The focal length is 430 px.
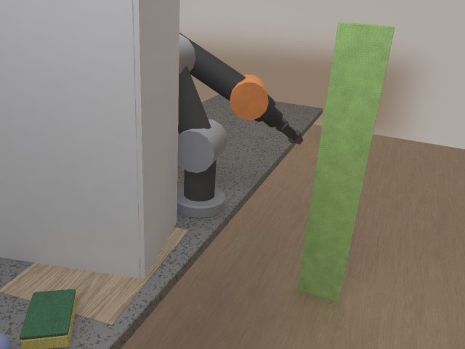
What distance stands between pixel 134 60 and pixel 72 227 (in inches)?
13.69

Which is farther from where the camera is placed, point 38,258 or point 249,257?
point 249,257

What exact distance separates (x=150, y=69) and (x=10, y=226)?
16.63 inches

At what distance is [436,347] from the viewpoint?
6.357 feet

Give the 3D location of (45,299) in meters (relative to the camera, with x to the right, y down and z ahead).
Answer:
(-0.317, 0.211, 0.721)

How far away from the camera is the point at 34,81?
2.323 ft

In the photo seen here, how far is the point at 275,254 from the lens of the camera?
100.25 inches

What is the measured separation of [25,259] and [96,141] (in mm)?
321

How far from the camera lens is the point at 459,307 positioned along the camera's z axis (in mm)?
2205

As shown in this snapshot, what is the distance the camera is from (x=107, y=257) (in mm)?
826

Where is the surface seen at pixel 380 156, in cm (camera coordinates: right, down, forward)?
(148.4, -17.9, 426.8)

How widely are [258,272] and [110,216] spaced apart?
1697mm

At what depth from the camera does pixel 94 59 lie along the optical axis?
2.224 ft

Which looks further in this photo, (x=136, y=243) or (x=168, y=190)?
(x=168, y=190)

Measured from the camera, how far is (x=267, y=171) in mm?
1382

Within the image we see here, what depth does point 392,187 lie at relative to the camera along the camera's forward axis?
3571 mm

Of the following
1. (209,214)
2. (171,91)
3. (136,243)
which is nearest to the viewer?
(136,243)
